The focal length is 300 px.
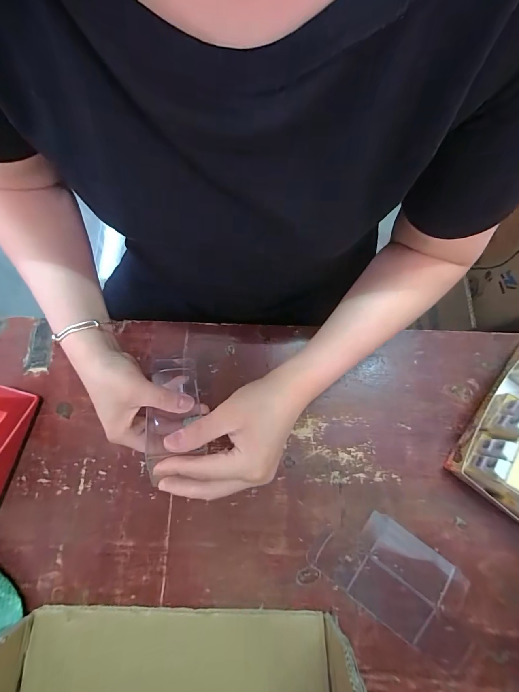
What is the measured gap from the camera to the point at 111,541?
1.182ft

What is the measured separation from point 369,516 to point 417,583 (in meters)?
0.08

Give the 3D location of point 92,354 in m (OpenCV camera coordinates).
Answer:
(-0.154, 0.008, 0.280)

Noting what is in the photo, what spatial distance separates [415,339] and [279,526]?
289 millimetres

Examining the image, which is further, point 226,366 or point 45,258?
point 226,366

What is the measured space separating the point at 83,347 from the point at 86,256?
0.12 meters

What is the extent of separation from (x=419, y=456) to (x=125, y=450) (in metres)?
0.36

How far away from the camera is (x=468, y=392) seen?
382 millimetres

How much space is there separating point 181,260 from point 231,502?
1.006 ft

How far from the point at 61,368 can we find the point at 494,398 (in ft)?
1.77

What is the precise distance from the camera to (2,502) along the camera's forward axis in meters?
0.37

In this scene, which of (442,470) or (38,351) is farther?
(38,351)

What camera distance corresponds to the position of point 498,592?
0.33 metres

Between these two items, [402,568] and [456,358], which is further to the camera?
[456,358]

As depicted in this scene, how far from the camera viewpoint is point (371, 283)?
0.31 metres

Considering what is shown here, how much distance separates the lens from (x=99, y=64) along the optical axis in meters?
0.16

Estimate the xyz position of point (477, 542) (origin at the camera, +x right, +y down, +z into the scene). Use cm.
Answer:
(24.4, 22.0, 33.9)

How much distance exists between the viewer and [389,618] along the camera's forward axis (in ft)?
1.08

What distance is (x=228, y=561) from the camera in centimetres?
35.2

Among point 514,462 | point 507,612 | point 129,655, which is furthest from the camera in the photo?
point 129,655

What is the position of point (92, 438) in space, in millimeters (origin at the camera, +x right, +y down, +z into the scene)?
(-212, 118, 385)

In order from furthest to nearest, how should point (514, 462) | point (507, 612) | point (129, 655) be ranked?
point (129, 655) > point (507, 612) > point (514, 462)

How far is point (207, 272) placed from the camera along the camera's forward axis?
0.40 m
